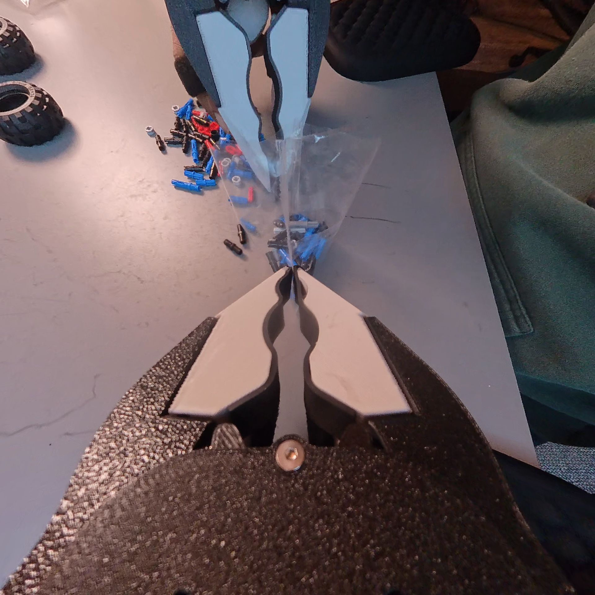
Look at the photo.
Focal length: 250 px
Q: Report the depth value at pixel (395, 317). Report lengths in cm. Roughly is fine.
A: 18 cm.
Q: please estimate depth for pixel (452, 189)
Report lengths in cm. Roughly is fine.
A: 22 cm.
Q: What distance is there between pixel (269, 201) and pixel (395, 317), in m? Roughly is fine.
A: 0.14 m.
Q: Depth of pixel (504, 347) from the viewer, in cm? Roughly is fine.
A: 17 cm.
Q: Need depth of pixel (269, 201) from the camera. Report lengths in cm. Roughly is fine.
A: 21 cm.
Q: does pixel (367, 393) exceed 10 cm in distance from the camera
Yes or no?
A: No.
